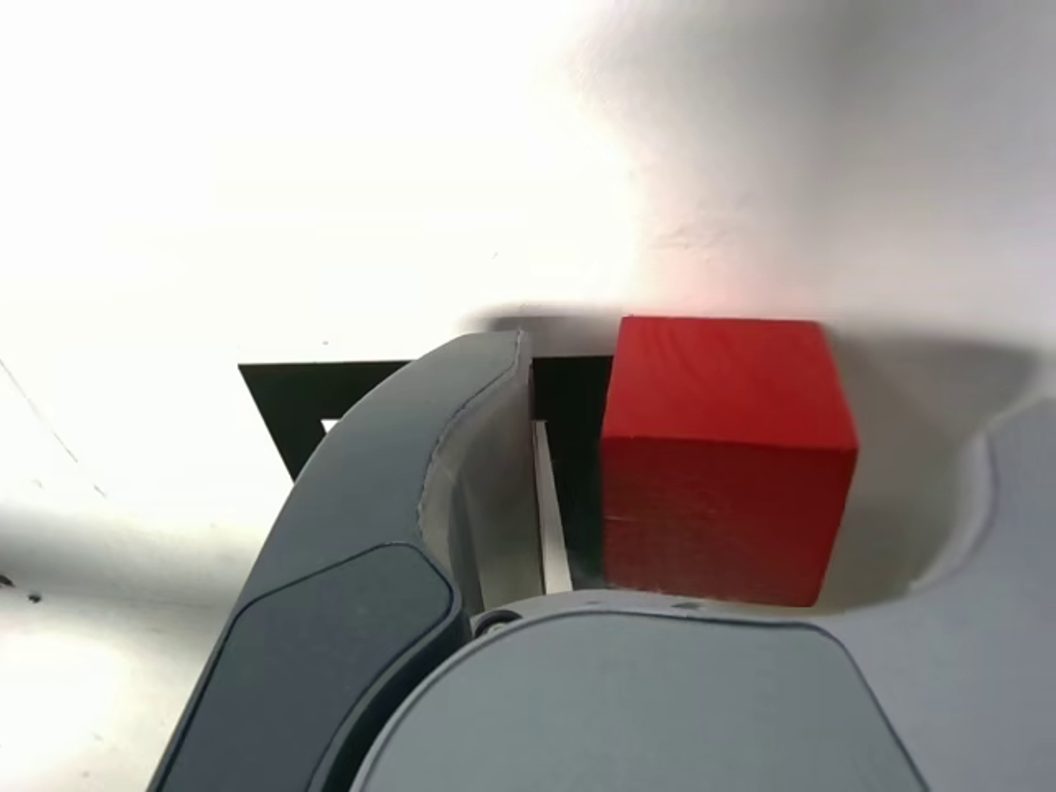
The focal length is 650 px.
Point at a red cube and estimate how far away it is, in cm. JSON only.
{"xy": [731, 444], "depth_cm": 10.1}
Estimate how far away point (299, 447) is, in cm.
18.1
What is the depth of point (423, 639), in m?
0.07
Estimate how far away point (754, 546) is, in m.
0.11
